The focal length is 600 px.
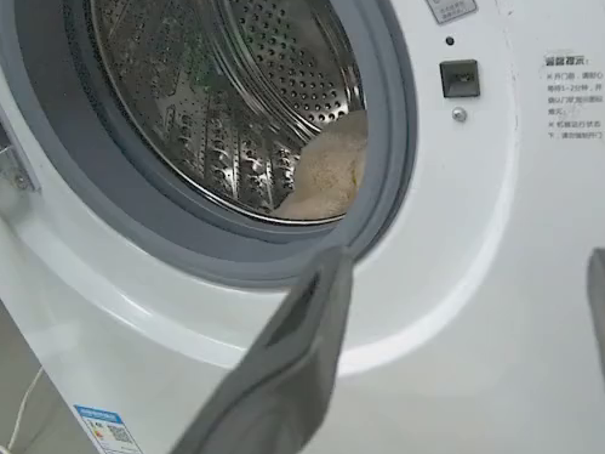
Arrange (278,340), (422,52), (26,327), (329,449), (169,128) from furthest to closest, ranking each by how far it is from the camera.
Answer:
1. (26,327)
2. (169,128)
3. (329,449)
4. (422,52)
5. (278,340)

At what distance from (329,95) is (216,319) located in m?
0.360

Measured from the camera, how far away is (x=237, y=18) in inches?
26.76

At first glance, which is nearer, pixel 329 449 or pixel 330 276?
pixel 330 276

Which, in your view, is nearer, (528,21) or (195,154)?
(528,21)

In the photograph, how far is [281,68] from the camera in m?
0.754

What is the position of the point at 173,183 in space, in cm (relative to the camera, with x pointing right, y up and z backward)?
(-11.7, 4.1, -60.7)

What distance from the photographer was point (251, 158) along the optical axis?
0.727 meters

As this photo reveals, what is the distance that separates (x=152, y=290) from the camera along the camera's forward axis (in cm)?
58.9

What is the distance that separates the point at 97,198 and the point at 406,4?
1.096 feet

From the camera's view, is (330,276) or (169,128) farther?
(169,128)

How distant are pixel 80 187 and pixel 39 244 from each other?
0.088 m

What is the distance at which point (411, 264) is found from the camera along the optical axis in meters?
0.423

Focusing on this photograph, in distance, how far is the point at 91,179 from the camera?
21.62 inches

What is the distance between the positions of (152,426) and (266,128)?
1.176ft

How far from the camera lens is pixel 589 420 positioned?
0.393m

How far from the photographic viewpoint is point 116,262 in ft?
1.944

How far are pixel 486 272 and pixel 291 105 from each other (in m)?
0.465

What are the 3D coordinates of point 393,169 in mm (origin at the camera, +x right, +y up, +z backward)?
(59, 39, -390)

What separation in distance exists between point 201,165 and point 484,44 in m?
0.392

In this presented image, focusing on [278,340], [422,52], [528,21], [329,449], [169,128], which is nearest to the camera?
[278,340]

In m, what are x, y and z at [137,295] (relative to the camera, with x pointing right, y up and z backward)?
(-0.148, -0.063, -0.602)

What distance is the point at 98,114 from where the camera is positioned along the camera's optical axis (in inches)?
23.04
